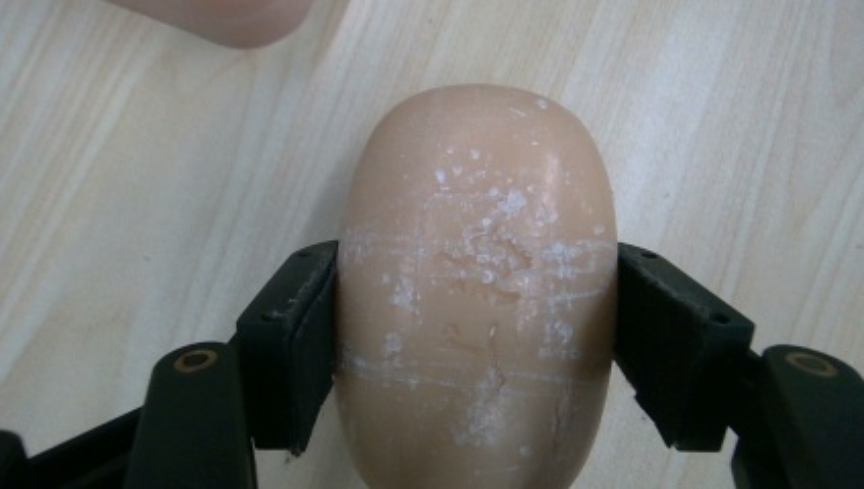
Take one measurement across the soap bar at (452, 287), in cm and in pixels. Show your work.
Actual size ≈ 5.1 cm
Edge pixels: (339, 285), (614, 291)
Size in pixels = √((614 - 339)² + (291 - 285)²) = 275 px
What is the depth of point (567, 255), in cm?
7.6
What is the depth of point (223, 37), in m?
0.123
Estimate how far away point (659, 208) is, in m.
0.129
